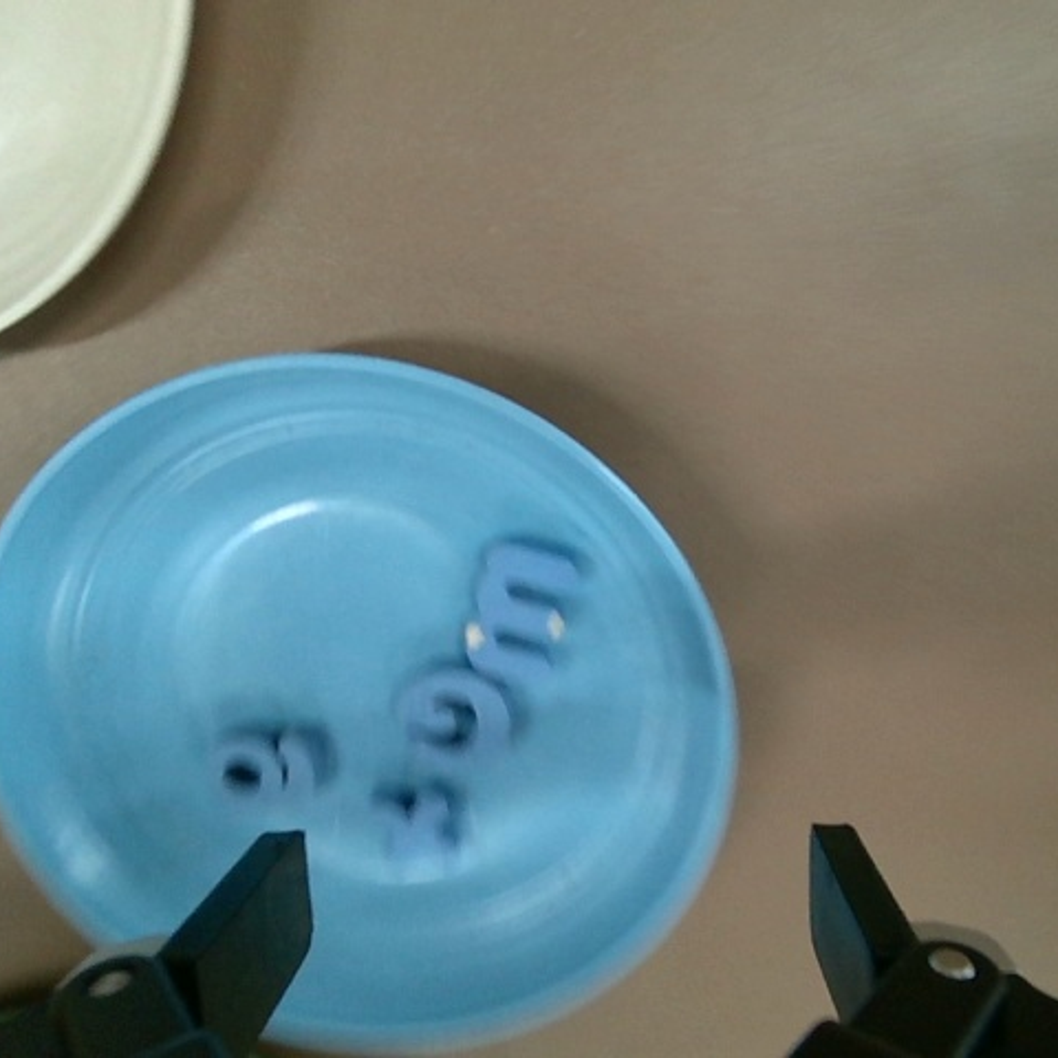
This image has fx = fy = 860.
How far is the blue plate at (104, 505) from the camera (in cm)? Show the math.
Real size: about 19.7 cm
Opposite edges: (9, 511), (695, 888)
Apparent size = sqrt((695 - 9)^2 + (888 - 511)^2) = 783 px
Depth = focal length * real size / apparent size = 860 * 19.7 / 783 = 21.6 cm
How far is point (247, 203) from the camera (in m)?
0.208
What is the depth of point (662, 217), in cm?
20.8
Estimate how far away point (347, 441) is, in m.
0.216
